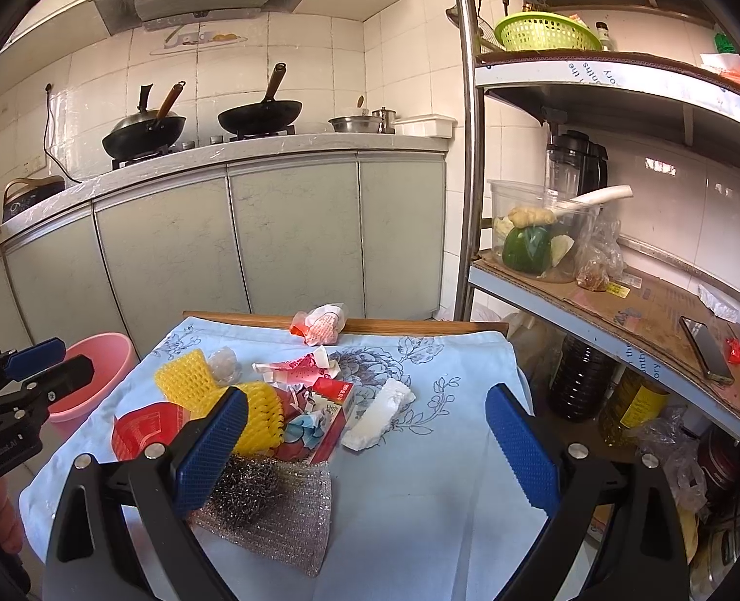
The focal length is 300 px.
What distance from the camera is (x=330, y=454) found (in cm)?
23.9

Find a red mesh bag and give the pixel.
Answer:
(142,427)

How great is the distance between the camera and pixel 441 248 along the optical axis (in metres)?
1.196

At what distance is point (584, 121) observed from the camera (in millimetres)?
518

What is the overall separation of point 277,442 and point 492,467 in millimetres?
179

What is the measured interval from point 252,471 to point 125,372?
308 mm

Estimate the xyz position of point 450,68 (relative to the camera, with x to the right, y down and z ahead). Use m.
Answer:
(0.302, -0.864, 0.836)

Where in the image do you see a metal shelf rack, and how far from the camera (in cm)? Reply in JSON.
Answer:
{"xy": [553, 309], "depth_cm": 42.5}

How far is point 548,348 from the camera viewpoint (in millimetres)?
664

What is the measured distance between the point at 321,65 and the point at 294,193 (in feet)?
3.001

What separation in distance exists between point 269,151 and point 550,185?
0.735 m

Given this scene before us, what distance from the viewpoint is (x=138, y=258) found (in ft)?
2.027

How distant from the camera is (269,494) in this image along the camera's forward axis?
0.155 m

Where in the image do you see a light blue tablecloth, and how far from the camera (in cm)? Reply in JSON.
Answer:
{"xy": [414, 492], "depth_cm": 20.3}

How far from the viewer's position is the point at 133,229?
584 millimetres

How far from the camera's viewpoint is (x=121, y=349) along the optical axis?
385 mm

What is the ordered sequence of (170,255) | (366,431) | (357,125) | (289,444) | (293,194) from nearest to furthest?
1. (289,444)
2. (366,431)
3. (170,255)
4. (293,194)
5. (357,125)

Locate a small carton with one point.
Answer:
[332,410]

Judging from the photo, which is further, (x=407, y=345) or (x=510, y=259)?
(x=510, y=259)

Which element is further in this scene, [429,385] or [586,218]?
[586,218]

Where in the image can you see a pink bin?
(96,371)

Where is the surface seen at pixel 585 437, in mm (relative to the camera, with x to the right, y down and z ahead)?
(583, 365, 586)
